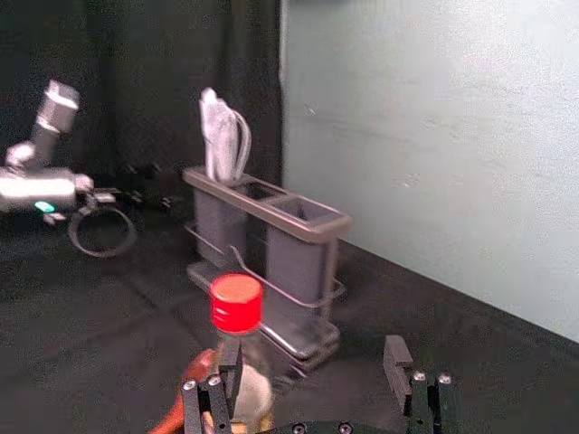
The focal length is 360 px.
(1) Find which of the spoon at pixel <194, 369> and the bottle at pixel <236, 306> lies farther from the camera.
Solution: spoon
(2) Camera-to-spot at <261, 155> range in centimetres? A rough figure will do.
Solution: 108
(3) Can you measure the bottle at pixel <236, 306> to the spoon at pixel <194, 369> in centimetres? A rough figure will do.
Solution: 20
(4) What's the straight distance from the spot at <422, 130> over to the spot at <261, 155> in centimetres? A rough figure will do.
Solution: 48
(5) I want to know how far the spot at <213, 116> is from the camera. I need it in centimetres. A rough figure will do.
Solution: 43
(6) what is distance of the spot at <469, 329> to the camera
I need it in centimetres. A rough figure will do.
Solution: 44
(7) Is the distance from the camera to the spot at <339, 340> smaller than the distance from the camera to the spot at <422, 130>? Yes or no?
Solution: Yes.
